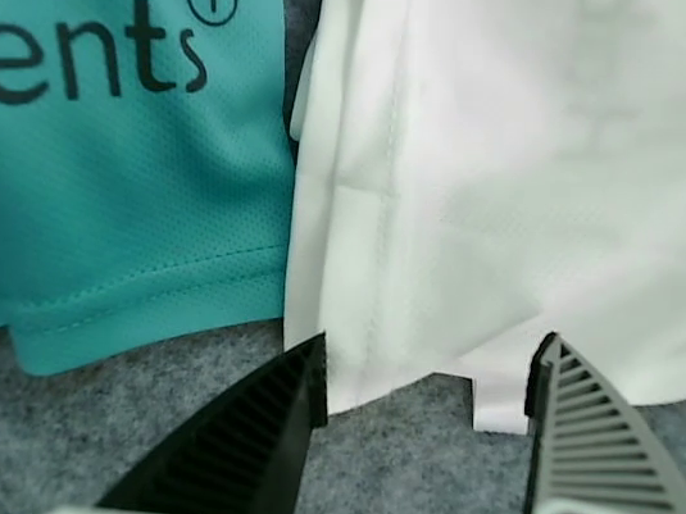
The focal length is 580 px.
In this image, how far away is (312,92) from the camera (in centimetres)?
13.4

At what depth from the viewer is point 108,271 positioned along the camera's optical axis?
0.124 meters

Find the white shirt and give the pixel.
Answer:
(527,239)

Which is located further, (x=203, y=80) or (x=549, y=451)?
(x=203, y=80)

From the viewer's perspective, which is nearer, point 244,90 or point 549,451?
point 549,451

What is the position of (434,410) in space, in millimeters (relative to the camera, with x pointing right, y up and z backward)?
(24, -40, -150)

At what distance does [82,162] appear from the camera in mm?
113

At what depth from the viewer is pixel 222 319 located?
0.139 m

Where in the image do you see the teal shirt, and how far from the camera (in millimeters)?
(118, 213), 121 millimeters

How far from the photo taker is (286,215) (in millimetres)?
143

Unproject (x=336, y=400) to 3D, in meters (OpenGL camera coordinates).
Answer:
(-0.001, -0.033, -0.132)

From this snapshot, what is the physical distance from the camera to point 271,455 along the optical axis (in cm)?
9.5

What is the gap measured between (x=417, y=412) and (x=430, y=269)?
39 millimetres

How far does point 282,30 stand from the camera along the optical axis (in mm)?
135

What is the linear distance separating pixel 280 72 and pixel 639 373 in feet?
0.376

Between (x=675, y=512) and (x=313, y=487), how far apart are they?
0.091 meters

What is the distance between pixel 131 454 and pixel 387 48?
11.5 cm

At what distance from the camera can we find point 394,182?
0.134 metres
